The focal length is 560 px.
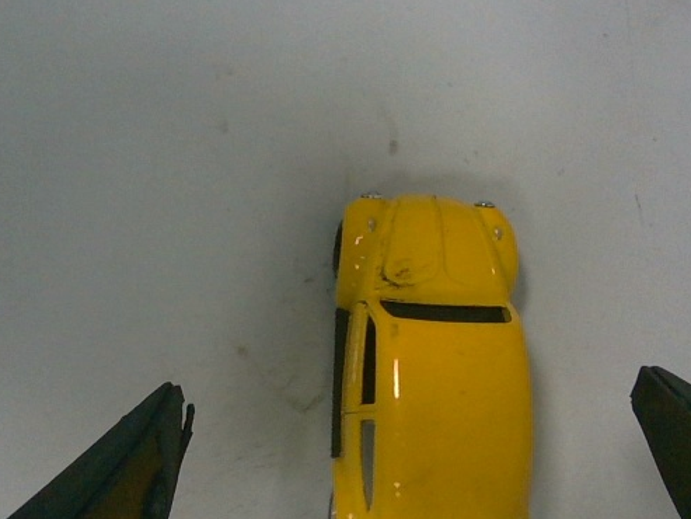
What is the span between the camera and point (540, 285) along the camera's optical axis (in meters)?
0.17

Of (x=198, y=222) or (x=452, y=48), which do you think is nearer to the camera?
(x=198, y=222)

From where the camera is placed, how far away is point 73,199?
15.5 centimetres

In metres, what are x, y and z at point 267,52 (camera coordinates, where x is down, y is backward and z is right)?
(-0.066, -0.177, -0.025)

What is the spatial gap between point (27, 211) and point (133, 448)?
0.10 m

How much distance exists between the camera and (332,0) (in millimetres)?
186

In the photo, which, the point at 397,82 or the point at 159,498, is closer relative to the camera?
the point at 159,498

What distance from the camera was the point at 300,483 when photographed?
14.1 cm

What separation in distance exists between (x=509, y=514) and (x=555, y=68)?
0.14 meters

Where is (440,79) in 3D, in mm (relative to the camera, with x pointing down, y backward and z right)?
(-59, -182, 31)

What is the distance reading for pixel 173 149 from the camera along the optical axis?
16.3 centimetres

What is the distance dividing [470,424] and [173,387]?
59 mm

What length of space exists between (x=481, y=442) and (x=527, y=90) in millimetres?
122

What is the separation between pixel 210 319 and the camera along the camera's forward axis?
15.0 centimetres

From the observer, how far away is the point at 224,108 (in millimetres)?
169

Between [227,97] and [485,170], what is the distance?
0.08 m

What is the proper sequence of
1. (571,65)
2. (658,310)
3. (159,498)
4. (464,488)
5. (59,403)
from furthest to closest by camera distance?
(571,65)
(658,310)
(59,403)
(464,488)
(159,498)

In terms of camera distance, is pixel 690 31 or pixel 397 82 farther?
pixel 690 31

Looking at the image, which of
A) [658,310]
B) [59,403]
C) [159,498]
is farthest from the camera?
[658,310]

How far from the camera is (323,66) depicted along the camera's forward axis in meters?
0.18

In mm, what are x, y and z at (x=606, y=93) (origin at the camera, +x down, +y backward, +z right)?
(-56, -188, 88)

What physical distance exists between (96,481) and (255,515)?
0.235 ft

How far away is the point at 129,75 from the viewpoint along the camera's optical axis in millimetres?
168
